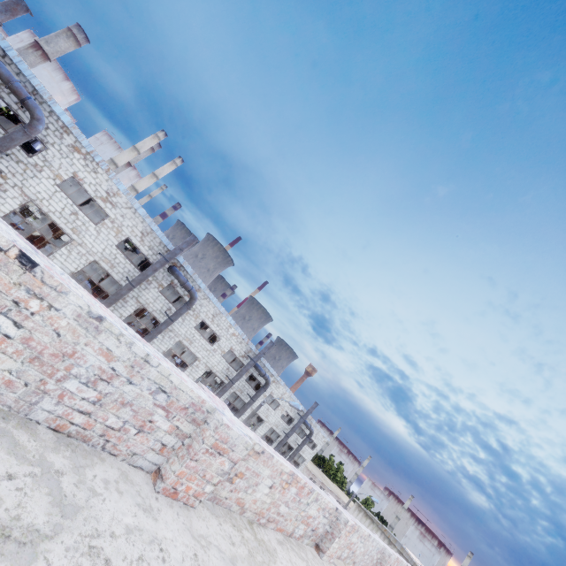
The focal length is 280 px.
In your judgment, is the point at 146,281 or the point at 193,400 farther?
the point at 146,281

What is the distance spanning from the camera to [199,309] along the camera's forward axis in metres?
24.0

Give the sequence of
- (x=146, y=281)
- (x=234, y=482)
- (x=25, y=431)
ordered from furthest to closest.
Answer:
(x=146, y=281) → (x=234, y=482) → (x=25, y=431)

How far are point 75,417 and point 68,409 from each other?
10cm

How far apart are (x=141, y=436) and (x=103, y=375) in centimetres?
74

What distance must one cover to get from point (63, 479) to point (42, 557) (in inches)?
19.8

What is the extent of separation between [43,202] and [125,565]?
66.9 ft

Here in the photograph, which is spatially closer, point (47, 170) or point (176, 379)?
point (176, 379)

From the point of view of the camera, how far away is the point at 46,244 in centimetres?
3120

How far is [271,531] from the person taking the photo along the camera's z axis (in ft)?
13.7

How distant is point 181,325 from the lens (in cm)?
2358

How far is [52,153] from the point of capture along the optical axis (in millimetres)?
15875

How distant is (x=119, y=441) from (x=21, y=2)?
20.4 meters

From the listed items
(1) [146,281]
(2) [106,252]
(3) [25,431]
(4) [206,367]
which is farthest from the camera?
(4) [206,367]

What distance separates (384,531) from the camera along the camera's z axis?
46156 mm

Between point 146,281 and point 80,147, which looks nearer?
point 80,147

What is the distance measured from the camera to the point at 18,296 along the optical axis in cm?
170

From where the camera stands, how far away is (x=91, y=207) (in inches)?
1264

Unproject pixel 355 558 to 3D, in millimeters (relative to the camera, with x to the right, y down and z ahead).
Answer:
(1743, 6662, 6844)

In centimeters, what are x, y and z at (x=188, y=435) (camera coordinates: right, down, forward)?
(-92, 150, 277)

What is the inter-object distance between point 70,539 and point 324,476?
8461 cm

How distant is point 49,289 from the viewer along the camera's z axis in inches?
70.1

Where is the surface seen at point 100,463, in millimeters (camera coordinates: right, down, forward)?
(-1420, 1407, 2201)
